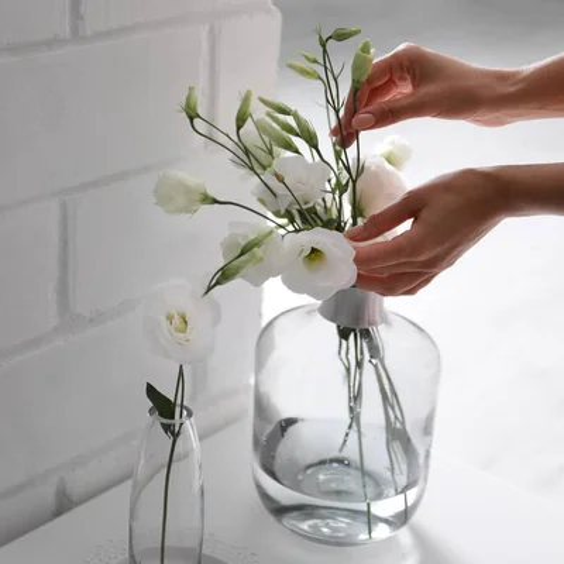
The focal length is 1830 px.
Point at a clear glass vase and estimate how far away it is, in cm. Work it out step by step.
Position in the image: (343, 418)
Endpoints: (337, 544), (351, 288)
Apparent span = sqrt((351 - 337)^2 + (544 - 288)^2) = 256 px
Real span: about 24.0 cm
Distance from the camera = focal length * real span / apparent span = 1830 * 24.0 / 256 = 171.6 cm
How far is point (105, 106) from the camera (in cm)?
165.6
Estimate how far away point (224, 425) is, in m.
1.963
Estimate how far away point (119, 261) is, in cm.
173.1
